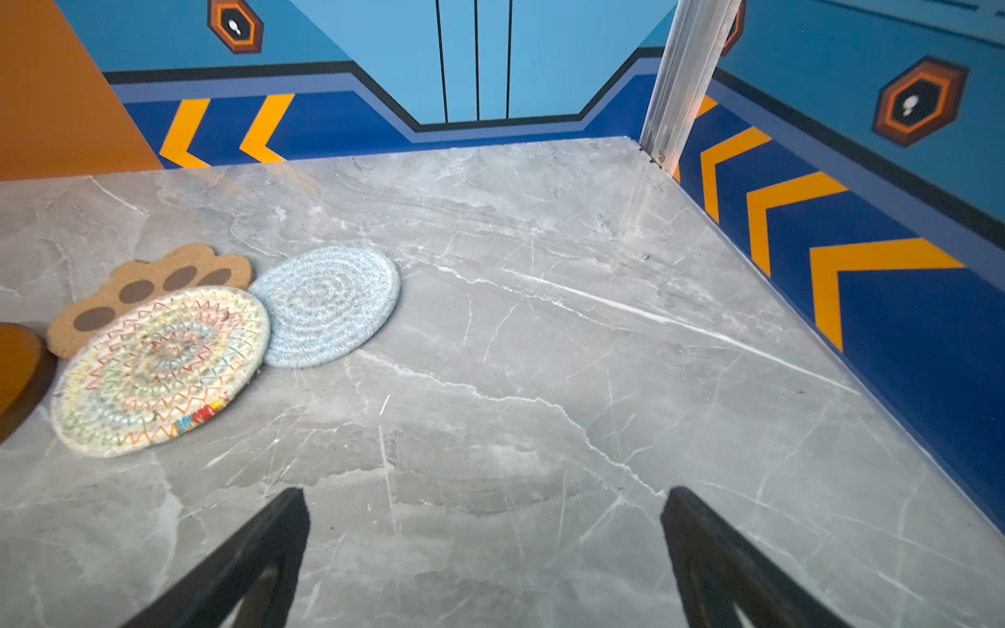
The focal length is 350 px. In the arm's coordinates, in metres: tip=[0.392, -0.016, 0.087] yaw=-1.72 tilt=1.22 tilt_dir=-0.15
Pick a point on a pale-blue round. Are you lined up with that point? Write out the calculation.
Pale-blue round: at (331, 304)
Spot straight below the gripper: (487, 564)
Gap right in the image ~ -0.108 m
Gap up in the image ~ 0.141 m
Image right, in the arm's axes = (cos(yaw), sin(yaw)) = (cos(-1.72), sin(-1.72)) = (-0.149, -0.989)
Image up, in the arm's axes = (-sin(yaw), cos(yaw)) = (0.989, -0.149)
Move = gap right * image right + gap up * image up = -0.108 * (-0.149, -0.989) + 0.141 * (0.989, -0.149) = (0.156, 0.086) m
Goal = tip + move = (0.392, -0.016) + (0.156, 0.086) = (0.548, 0.070) m
Distance to move = sqrt(0.156**2 + 0.086**2) = 0.178 m
Lined up (within 0.02 m)? 0.178 >= 0.02, so no
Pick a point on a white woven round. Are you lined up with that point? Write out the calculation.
White woven round: at (163, 369)
Spot straight below the gripper: (487, 564)
Gap right in the image ~ -0.187 m
Gap up in the image ~ 0.088 m
Image right, in the arm's axes = (cos(yaw), sin(yaw)) = (cos(-1.72), sin(-1.72)) = (-0.149, -0.989)
Image up, in the arm's axes = (-sin(yaw), cos(yaw)) = (0.989, -0.149)
Move = gap right * image right + gap up * image up = -0.187 * (-0.149, -0.989) + 0.088 * (0.989, -0.149) = (0.115, 0.172) m
Goal = tip + move = (0.392, -0.016) + (0.115, 0.172) = (0.507, 0.156) m
Distance to move = sqrt(0.115**2 + 0.172**2) = 0.207 m
Lined up (within 0.02 m)? 0.207 >= 0.02, so no
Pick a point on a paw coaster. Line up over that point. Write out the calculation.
Paw coaster: at (163, 278)
Spot straight below the gripper: (487, 564)
Gap right in the image ~ -0.241 m
Gap up in the image ~ 0.168 m
Image right, in the arm's axes = (cos(yaw), sin(yaw)) = (cos(-1.72), sin(-1.72)) = (-0.149, -0.989)
Image up, in the arm's axes = (-sin(yaw), cos(yaw)) = (0.989, -0.149)
Move = gap right * image right + gap up * image up = -0.241 * (-0.149, -0.989) + 0.168 * (0.989, -0.149) = (0.202, 0.213) m
Goal = tip + move = (0.392, -0.016) + (0.202, 0.213) = (0.594, 0.197) m
Distance to move = sqrt(0.202**2 + 0.213**2) = 0.294 m
Lined up already (within 0.02 m)? 0.294 >= 0.02, so no
